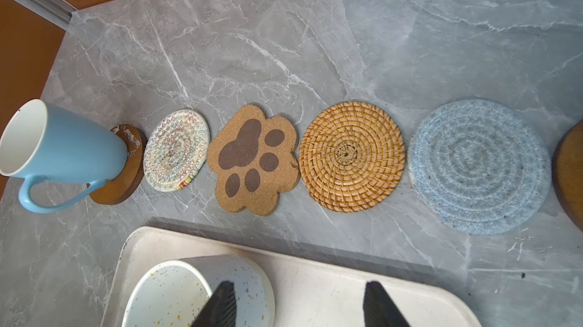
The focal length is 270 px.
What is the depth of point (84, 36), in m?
0.547
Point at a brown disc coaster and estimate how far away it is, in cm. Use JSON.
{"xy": [352, 146], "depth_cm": 27.5}
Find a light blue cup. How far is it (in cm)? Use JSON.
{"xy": [54, 146], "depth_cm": 29.6}
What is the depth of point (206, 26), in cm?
41.9
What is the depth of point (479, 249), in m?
0.217
